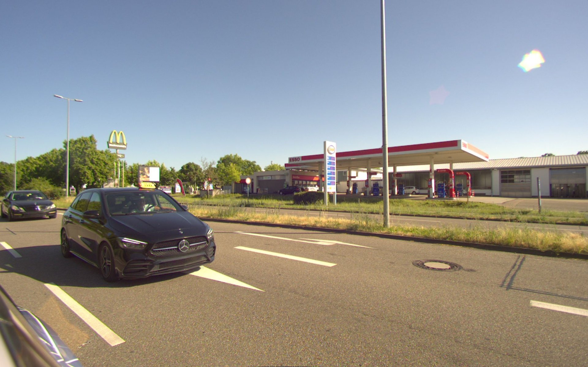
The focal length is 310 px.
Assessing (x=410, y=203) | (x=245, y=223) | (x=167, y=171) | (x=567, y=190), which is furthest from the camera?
(x=167, y=171)

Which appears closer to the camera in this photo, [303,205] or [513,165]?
[303,205]

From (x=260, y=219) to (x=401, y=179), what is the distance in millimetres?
50608

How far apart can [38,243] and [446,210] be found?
78.7 feet

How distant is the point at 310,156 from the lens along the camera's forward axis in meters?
42.9

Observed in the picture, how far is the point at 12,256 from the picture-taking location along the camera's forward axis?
6.95 metres

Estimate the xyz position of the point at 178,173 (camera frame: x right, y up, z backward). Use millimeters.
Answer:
(-25530, 2091, -70119)

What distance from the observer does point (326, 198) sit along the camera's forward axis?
30.7m

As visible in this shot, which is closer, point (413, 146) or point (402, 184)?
point (413, 146)

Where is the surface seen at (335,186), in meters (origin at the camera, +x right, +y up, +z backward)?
(4.84, -0.36, -31.96)

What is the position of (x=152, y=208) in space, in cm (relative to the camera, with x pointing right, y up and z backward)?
(-318, -59, -707)

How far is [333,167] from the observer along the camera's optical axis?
104 feet

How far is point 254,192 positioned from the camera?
197ft

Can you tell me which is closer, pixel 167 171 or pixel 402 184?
pixel 402 184

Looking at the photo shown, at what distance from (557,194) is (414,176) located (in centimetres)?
1998

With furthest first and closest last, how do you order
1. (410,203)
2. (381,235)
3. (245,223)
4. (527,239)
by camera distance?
(410,203), (245,223), (381,235), (527,239)

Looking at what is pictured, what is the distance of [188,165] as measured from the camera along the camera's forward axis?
72681mm

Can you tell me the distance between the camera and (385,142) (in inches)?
373

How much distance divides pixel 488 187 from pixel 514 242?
50.5 meters

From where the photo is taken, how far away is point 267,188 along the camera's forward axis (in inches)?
2298

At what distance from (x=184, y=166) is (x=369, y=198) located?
5134 cm

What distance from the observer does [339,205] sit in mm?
30205

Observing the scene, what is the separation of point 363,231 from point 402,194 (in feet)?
131
